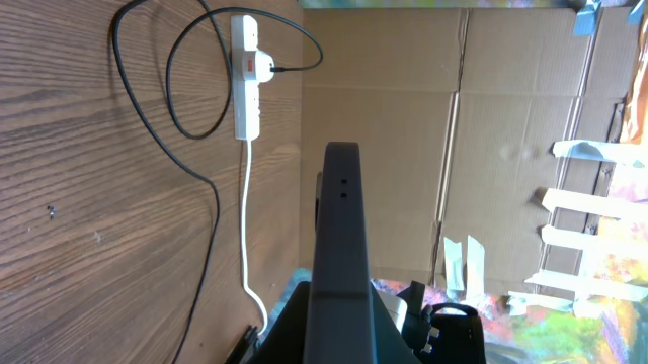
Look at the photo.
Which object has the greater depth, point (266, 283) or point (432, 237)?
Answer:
point (432, 237)
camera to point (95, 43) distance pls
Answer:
11.8 in
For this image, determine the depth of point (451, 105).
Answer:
35.6 in
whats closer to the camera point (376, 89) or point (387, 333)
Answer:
point (387, 333)
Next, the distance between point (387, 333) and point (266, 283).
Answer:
30.9 in
